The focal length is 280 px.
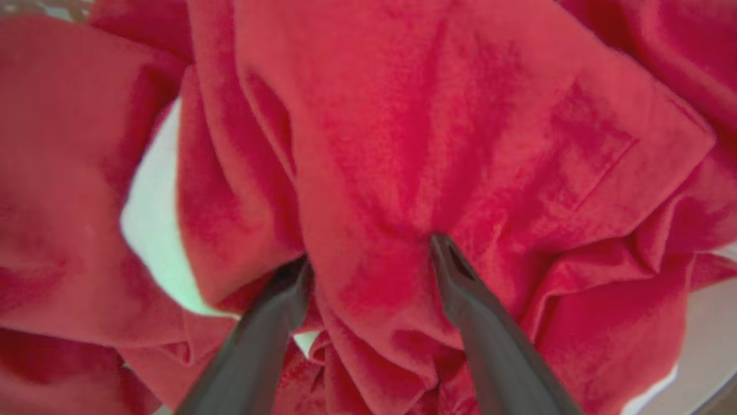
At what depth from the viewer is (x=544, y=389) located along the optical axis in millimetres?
53
